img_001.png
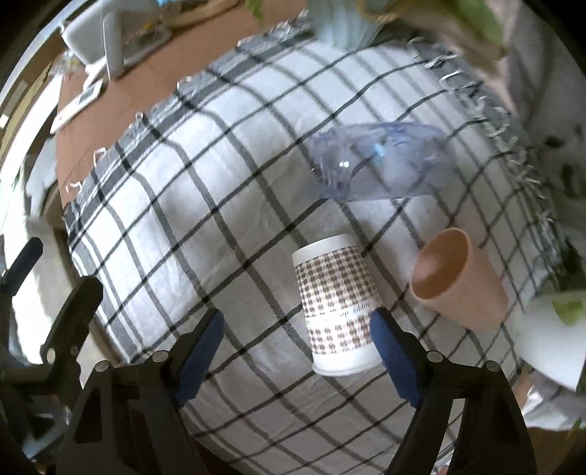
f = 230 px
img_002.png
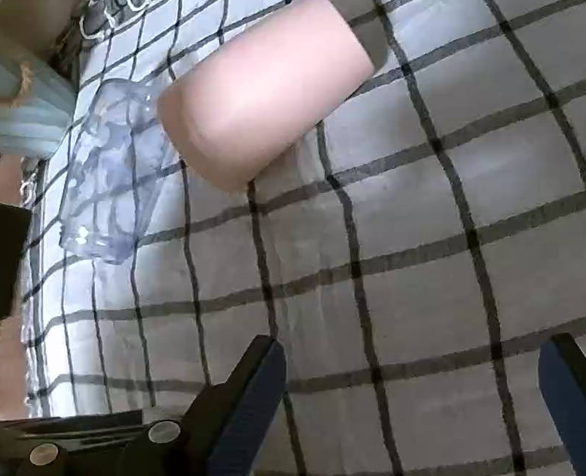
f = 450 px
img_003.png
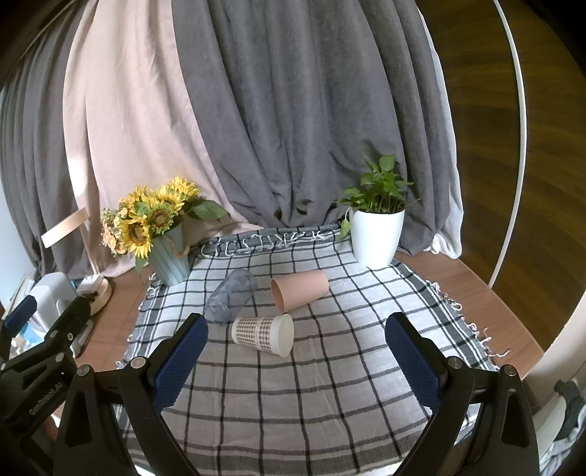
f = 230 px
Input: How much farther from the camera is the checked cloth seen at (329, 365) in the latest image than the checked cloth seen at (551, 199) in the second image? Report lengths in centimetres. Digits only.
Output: 16.3
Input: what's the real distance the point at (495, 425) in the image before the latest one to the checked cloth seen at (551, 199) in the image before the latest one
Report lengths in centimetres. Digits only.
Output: 10.7
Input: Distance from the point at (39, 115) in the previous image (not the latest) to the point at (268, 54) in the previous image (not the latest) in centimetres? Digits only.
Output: 36.4
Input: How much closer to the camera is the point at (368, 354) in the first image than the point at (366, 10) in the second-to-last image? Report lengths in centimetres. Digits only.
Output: 12.8
